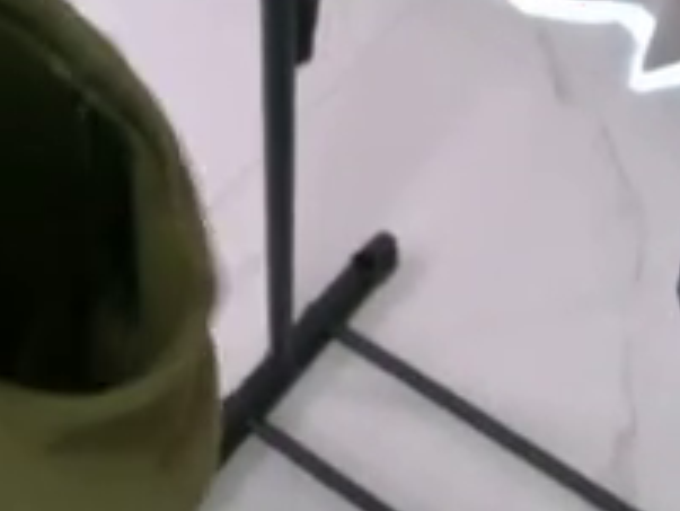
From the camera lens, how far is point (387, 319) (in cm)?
123.4

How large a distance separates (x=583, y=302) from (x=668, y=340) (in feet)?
0.313

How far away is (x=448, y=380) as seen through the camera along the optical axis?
1190 millimetres

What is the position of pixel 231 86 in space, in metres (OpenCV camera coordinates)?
(-0.146, -0.222, 1.426)

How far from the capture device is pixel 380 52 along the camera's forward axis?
1.472 metres

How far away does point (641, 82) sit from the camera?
1458 mm

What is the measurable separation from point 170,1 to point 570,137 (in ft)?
1.871

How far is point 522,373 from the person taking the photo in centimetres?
120.3

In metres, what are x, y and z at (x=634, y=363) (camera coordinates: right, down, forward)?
(0.308, 0.115, 1.217)

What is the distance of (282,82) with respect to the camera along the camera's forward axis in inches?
32.04

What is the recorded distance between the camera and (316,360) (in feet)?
3.908

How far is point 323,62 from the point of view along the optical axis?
146.0 centimetres

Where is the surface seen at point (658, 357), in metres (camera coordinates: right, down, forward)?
(0.335, 0.108, 1.225)

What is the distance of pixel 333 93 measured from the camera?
1428mm
